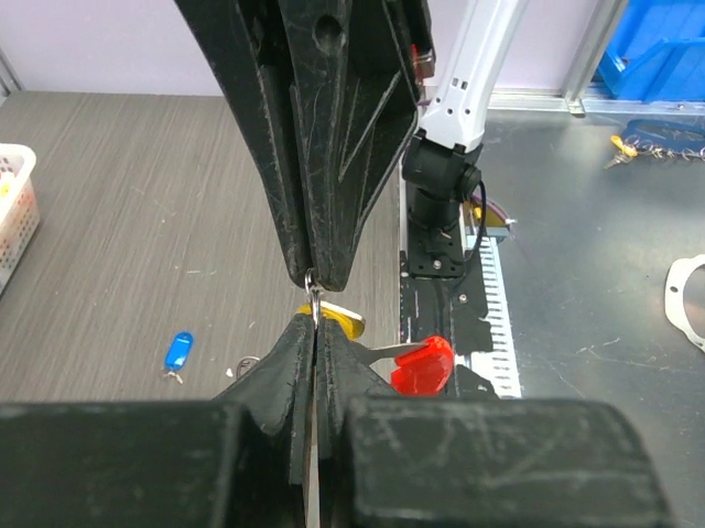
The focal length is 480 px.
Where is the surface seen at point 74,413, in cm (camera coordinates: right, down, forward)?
(-2.0, 1.1, 3.3)

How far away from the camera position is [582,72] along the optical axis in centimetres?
80.2

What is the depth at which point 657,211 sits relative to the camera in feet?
2.261

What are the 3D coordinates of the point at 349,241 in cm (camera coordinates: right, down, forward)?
(-0.1, -0.7, 15.9)

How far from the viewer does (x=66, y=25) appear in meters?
0.765

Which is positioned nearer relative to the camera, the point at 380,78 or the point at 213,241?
the point at 380,78

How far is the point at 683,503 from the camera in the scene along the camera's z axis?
46.5 cm

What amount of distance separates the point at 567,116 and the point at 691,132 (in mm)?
187

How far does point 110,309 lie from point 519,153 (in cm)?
63.1

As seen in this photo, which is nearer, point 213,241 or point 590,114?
point 213,241

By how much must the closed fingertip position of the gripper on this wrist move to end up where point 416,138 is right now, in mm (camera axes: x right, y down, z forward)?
(84, -161, 395)

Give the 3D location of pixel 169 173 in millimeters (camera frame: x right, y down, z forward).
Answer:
(-283, -140, 714)

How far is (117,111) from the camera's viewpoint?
80.3 cm

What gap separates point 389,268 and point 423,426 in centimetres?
58.7

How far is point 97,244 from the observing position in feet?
2.064

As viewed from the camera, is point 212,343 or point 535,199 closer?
point 212,343

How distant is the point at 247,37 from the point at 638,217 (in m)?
0.692

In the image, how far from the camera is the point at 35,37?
30.79 inches

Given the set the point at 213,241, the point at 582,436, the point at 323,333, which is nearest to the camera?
the point at 582,436

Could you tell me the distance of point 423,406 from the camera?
3.5 cm

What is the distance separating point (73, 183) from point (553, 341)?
705 millimetres

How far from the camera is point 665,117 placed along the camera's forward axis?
81.7 cm

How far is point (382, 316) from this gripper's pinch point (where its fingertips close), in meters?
0.433

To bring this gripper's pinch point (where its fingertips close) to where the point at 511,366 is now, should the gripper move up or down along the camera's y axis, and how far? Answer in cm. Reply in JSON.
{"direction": "down", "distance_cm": 9.6}

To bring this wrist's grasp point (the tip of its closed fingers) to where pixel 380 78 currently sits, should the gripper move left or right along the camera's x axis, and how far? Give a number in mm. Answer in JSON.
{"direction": "right", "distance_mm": 22}

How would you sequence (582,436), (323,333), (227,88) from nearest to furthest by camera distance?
(582,436) → (323,333) → (227,88)

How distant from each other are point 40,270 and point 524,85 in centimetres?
81.4
